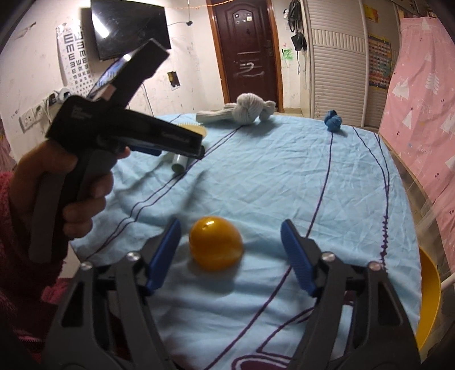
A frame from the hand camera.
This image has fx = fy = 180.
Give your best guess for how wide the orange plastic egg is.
~37 mm
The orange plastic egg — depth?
~107 mm
